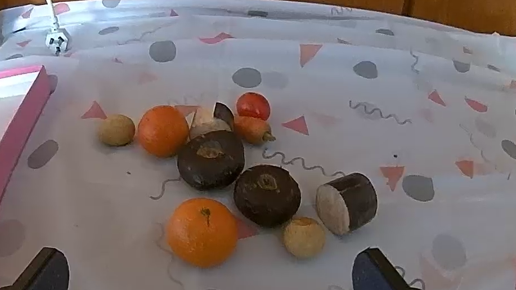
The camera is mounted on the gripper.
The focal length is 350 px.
**Moving a pointer rightward across the image, is the small tan fruit @ (303, 235) reached after the orange @ (203, 232)?**
Yes.

**Would the small tan fruit @ (303, 235) have to move leftward in the image to sit directly above or below the orange @ (203, 232)?**
Yes.

